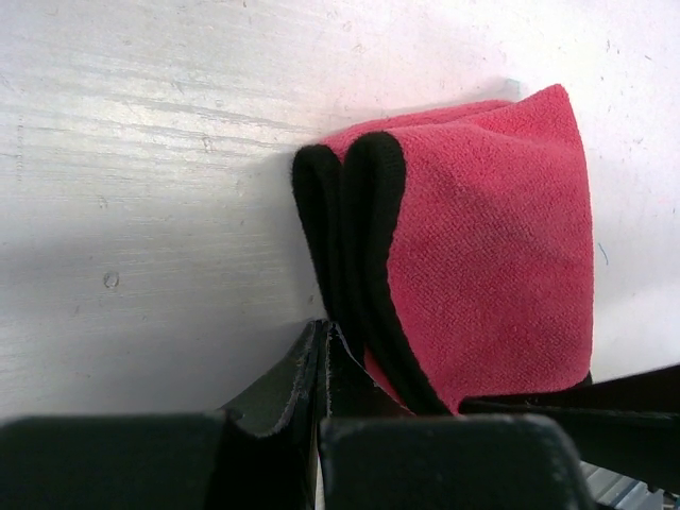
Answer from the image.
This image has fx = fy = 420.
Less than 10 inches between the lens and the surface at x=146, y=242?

yep

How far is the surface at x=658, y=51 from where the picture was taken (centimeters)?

~30.3 centimeters

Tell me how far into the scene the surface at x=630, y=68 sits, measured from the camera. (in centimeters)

~28.0 centimeters

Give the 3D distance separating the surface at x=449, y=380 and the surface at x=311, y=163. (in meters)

~0.105 meters

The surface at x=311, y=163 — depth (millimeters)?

~131 millimeters

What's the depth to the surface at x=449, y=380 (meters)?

~0.170 meters

